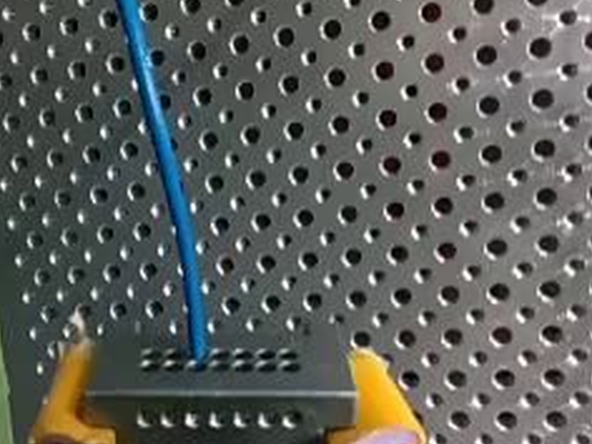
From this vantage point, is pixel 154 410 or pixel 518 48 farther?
pixel 518 48

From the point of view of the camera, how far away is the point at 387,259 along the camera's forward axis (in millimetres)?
346

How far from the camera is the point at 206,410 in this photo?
0.109 meters

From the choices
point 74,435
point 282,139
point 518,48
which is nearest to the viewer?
point 74,435

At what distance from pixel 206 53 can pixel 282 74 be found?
0.036 metres

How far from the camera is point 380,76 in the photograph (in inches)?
13.12

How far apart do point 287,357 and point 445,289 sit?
0.785ft

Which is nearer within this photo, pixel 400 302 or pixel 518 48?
pixel 518 48

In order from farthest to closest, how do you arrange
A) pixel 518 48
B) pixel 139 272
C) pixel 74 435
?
pixel 139 272
pixel 518 48
pixel 74 435

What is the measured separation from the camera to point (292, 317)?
36.0cm

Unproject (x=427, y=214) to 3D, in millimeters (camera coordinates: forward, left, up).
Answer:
(339, -57, 3)

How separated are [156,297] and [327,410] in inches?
10.58

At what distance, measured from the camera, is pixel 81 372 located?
0.388ft

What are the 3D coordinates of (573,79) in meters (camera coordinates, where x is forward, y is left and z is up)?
(0.319, -0.108, 0.056)

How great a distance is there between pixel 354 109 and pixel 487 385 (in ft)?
0.450

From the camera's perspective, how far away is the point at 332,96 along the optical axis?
0.335 meters

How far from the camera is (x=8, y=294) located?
0.384 m

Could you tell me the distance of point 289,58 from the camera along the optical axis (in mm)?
335

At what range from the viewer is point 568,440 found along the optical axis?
0.348 meters

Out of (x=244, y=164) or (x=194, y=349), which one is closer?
(x=194, y=349)

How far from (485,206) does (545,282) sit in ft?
0.138

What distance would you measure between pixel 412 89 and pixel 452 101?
1.8 centimetres

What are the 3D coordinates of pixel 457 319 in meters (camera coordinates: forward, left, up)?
(0.346, -0.072, -0.044)
